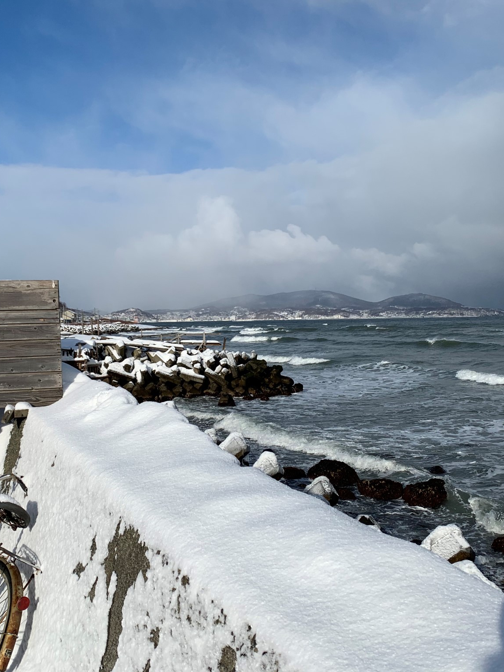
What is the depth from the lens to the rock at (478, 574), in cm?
352.5
